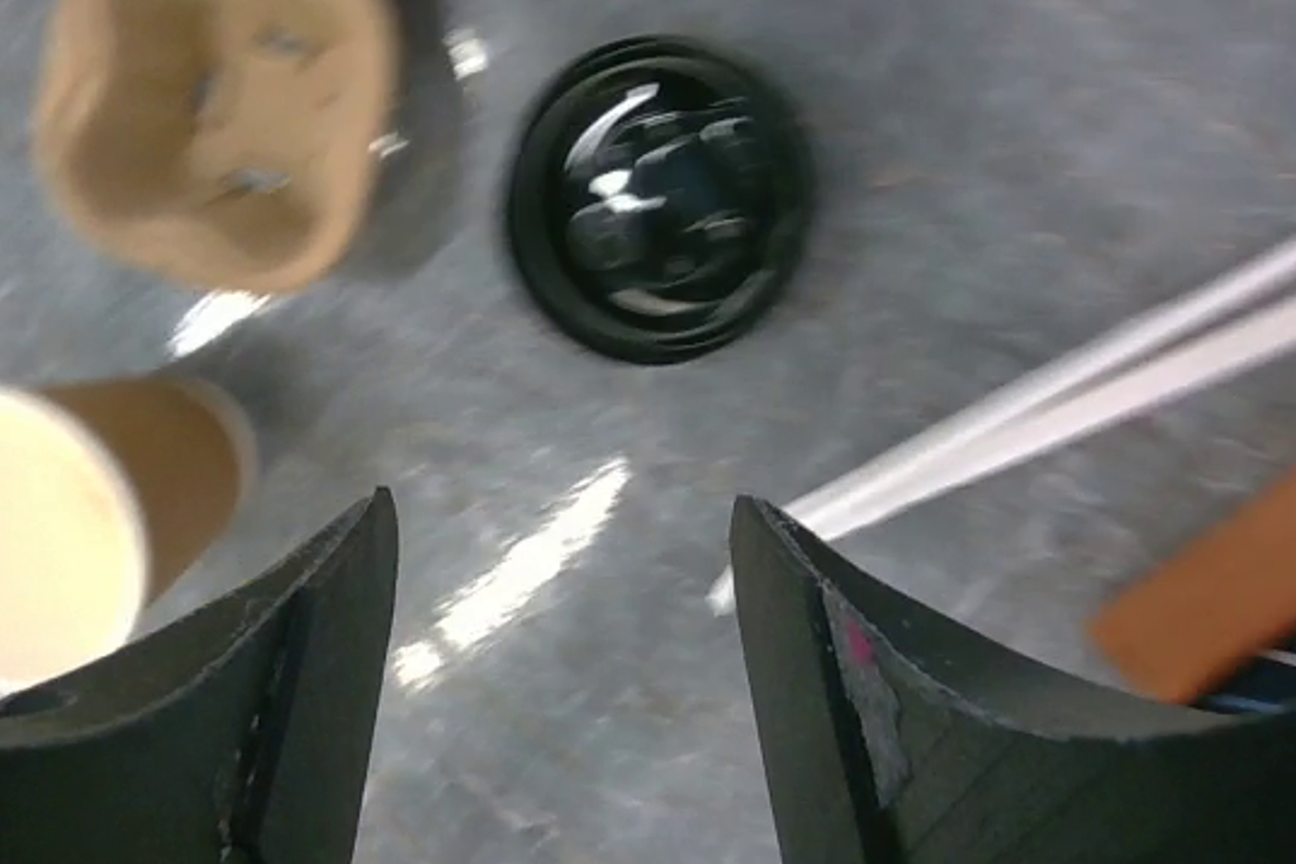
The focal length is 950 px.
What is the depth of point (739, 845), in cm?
34.2
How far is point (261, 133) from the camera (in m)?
0.314
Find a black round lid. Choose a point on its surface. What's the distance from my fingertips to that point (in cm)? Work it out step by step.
Where the fingertips would meet: at (563, 520), depth ≈ 14.9 cm
Black round lid: at (657, 211), depth ≈ 29.1 cm
Ahead = object depth − fingertip depth = 29.1 − 14.9 = 14.2 cm
Right of the fingertips ≈ 2.7 cm
Down from the fingertips ≈ -7.5 cm
Total distance = √(ahead² + right² + down²) = √(14.2² + 2.7² + (-7.5)²) = 16.3 cm
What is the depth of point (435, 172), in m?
0.310
